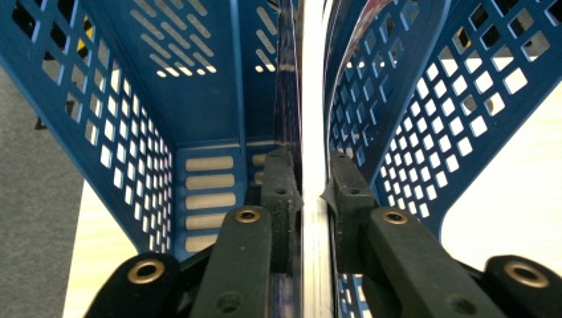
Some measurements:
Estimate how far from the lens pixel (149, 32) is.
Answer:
0.202 m
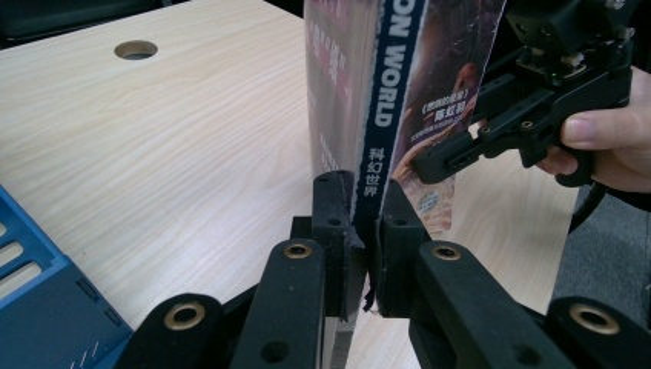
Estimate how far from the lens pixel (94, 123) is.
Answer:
0.321 m
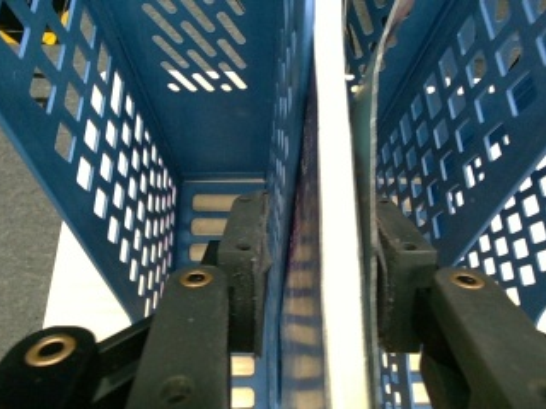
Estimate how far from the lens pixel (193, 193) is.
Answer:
0.354 m
